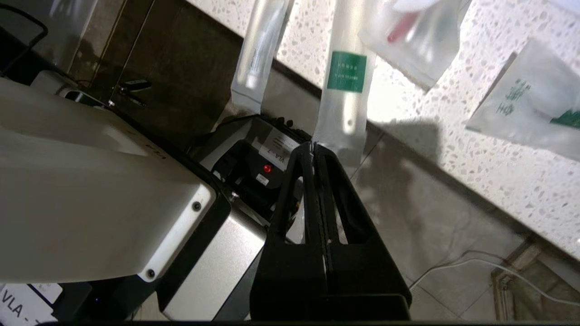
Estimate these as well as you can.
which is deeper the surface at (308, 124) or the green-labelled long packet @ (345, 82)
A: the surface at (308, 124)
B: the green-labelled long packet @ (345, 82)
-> A: the surface at (308, 124)
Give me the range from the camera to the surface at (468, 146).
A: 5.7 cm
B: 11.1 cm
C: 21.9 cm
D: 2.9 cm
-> C: 21.9 cm
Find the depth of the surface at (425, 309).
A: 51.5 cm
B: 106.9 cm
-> B: 106.9 cm
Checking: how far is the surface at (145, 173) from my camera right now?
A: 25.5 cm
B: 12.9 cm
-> A: 25.5 cm
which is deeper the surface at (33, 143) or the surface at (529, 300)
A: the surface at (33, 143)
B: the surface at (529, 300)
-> B: the surface at (529, 300)
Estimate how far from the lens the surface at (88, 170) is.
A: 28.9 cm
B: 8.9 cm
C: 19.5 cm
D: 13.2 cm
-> C: 19.5 cm
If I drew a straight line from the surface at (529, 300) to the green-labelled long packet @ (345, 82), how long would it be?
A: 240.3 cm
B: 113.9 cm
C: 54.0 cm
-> B: 113.9 cm
